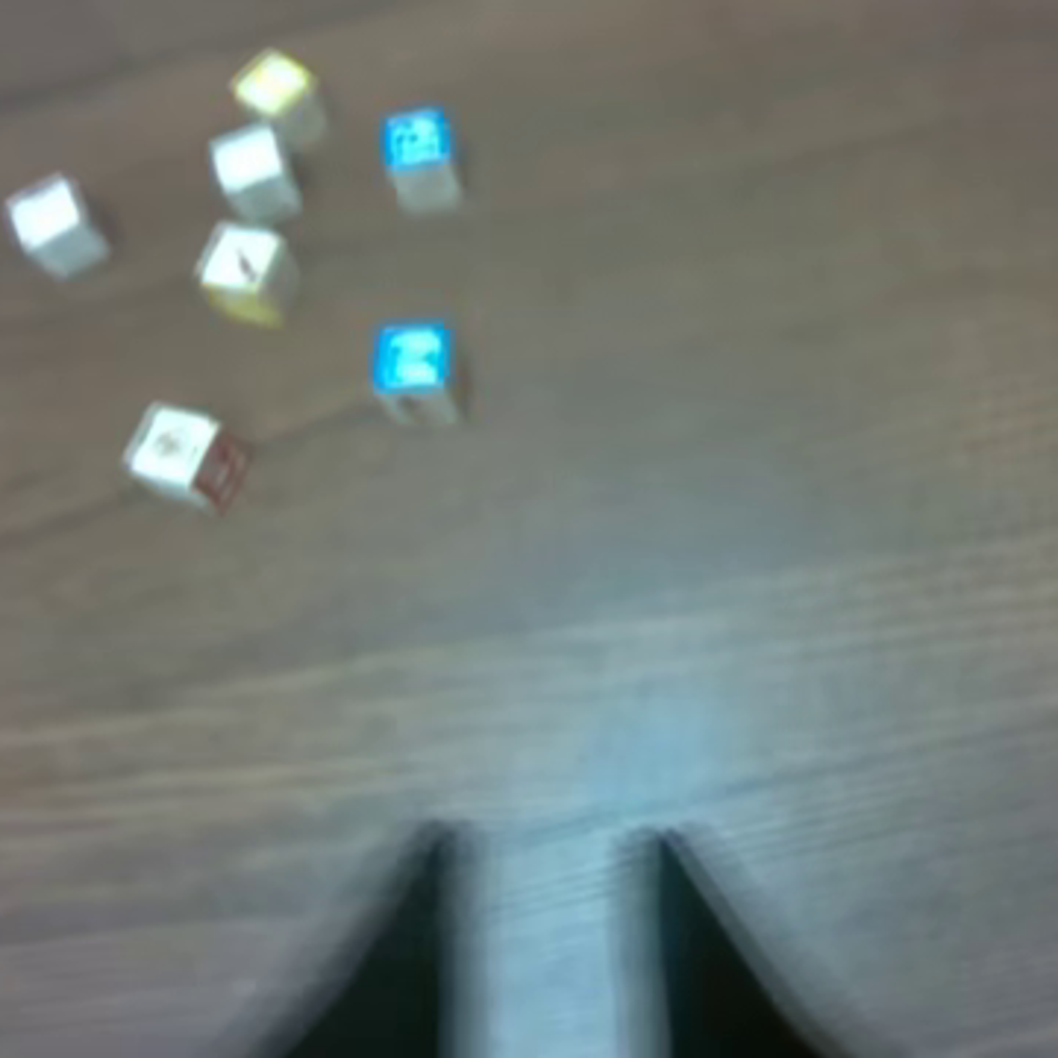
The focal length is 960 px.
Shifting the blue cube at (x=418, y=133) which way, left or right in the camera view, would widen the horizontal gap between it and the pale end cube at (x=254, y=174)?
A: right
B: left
A: right
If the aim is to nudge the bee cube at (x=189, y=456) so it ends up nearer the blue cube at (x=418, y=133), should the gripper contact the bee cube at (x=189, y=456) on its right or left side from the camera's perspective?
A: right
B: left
B: left
